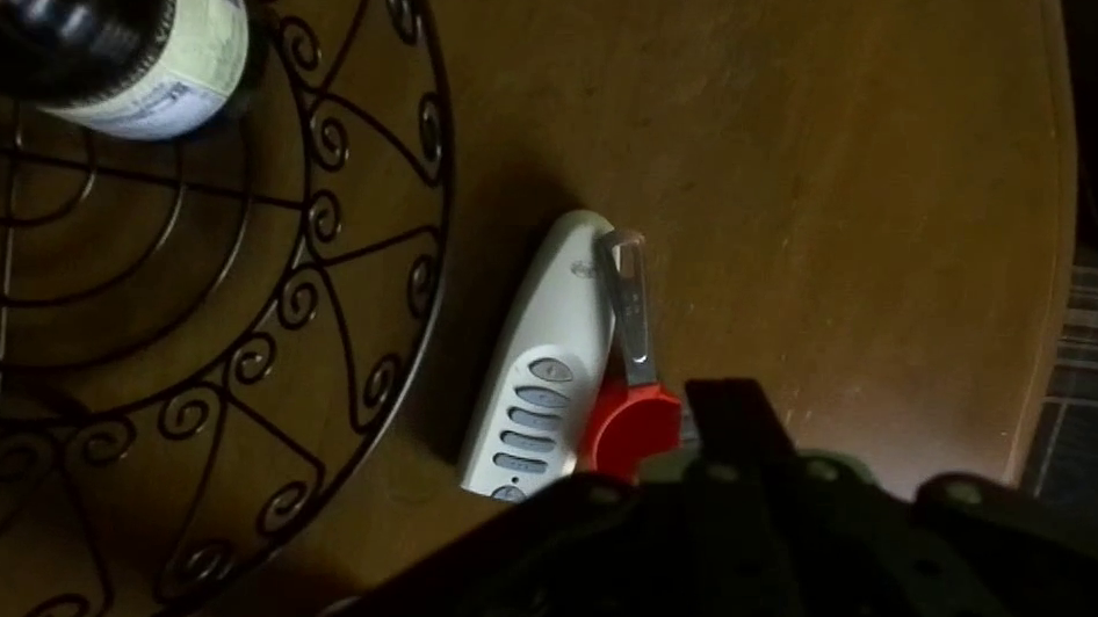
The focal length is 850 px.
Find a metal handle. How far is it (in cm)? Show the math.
Position in the image: (620, 245)
Edges: (617, 230), (634, 387)
Apparent size = sqrt((634 - 617)^2 + (387 - 230)^2) = 158 px
True size ≈ 6.8 cm
Distance = focal length * true size / apparent size = 850 * 6.8 / 158 = 36.6 cm
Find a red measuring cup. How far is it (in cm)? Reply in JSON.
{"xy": [635, 411], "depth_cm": 37.5}
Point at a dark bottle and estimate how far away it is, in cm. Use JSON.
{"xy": [115, 30], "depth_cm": 17.6}
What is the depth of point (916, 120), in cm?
39.2
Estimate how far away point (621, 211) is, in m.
0.375
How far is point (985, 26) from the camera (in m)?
0.388
